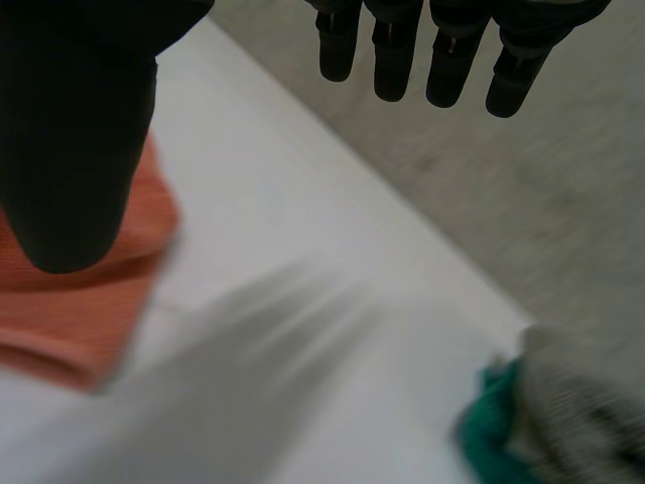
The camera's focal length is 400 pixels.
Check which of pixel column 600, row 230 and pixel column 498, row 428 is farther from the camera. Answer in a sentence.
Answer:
Of pixel column 600, row 230 and pixel column 498, row 428, the camera is farther from pixel column 600, row 230.
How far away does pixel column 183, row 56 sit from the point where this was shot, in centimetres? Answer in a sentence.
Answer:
Seen from the camera, pixel column 183, row 56 lies at a depth of 56.0 cm.
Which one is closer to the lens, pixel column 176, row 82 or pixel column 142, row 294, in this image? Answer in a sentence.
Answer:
Of pixel column 176, row 82 and pixel column 142, row 294, the shallower in depth is pixel column 142, row 294.
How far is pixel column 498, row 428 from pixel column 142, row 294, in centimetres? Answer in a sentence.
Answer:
The straight-line distance between pixel column 498, row 428 and pixel column 142, row 294 is 25.6 cm.
